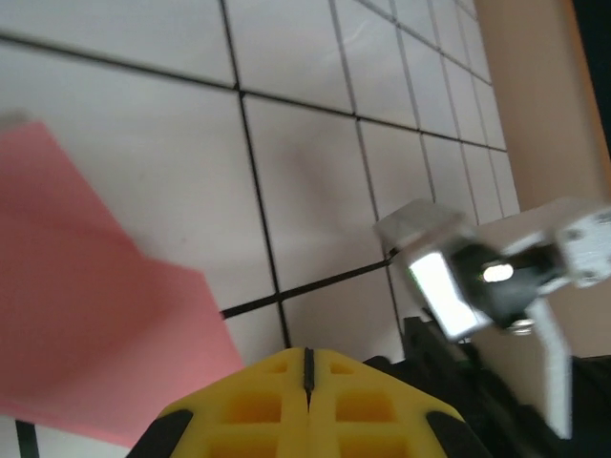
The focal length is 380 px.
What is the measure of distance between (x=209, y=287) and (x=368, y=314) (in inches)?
4.37

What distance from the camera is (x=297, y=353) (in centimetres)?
8.7

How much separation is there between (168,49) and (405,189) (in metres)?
0.194

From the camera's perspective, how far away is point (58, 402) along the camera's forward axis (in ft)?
0.354

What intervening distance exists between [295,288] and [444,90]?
0.314 m

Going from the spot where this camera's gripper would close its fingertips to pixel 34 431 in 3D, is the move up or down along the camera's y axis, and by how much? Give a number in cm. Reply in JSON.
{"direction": "down", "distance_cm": 2.1}

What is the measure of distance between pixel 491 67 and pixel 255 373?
693 mm

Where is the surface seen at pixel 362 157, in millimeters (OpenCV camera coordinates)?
(39, -49, 251)

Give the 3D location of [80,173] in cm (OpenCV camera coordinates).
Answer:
(-7.3, -1.9, 12.2)

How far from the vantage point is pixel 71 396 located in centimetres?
11.0

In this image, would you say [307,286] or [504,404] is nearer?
[504,404]

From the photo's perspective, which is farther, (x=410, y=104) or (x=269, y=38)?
(x=410, y=104)

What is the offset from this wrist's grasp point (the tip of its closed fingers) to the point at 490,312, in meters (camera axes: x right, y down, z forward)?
(0.055, -0.010, 0.019)

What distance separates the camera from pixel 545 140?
1.898 ft

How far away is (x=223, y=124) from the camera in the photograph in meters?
0.170

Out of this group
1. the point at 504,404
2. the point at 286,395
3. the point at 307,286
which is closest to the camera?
the point at 286,395

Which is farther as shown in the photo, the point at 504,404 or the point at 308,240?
the point at 308,240

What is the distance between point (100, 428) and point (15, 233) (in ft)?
0.209

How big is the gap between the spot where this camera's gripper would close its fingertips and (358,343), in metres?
0.127

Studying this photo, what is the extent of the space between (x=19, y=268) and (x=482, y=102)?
0.537 metres

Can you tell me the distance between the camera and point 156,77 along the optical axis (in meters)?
0.149

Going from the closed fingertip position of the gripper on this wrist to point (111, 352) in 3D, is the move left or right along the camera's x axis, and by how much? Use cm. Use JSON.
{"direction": "left", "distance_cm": 6.3}

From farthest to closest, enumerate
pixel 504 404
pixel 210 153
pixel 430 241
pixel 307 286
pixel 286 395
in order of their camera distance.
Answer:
pixel 307 286
pixel 210 153
pixel 504 404
pixel 430 241
pixel 286 395

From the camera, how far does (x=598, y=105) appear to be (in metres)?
0.541

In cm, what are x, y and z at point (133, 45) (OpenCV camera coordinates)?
(-6.6, -7.2, 14.4)

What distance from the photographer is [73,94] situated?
12.5 centimetres

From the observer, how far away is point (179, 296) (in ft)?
0.462
